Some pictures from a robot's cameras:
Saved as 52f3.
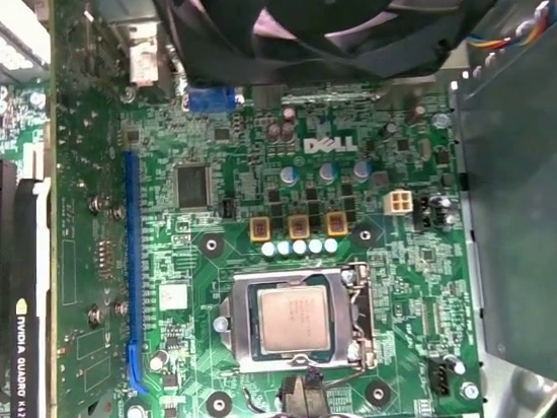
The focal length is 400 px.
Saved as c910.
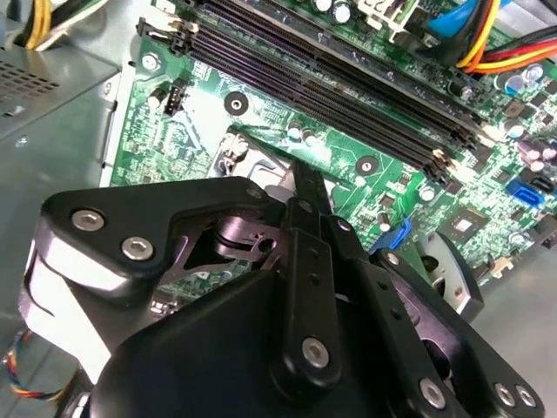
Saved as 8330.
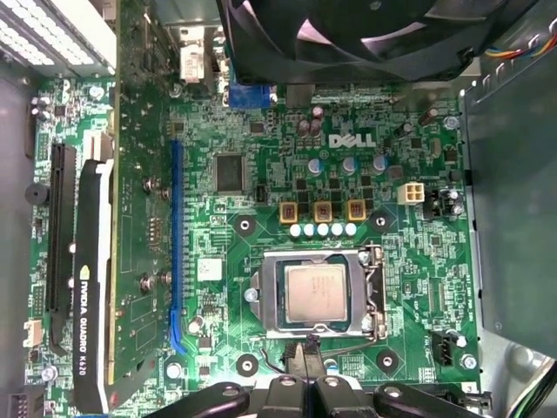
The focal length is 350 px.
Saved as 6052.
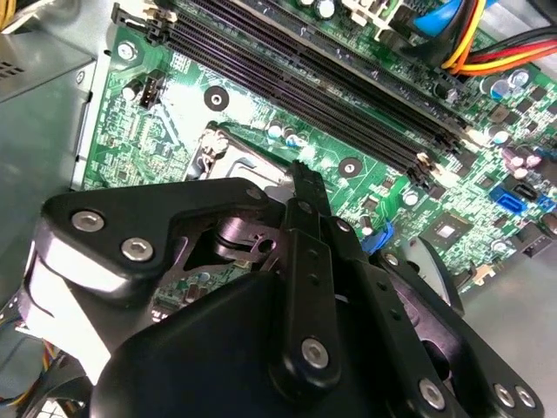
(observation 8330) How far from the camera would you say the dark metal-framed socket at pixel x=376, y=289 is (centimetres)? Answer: 18.7cm
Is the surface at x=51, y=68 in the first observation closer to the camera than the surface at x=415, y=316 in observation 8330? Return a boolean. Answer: true
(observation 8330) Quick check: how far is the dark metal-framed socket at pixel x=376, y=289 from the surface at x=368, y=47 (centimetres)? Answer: 11.9cm
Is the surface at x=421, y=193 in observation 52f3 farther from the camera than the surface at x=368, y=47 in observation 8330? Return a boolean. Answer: true
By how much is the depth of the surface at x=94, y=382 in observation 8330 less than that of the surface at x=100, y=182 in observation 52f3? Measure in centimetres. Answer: 4.3cm
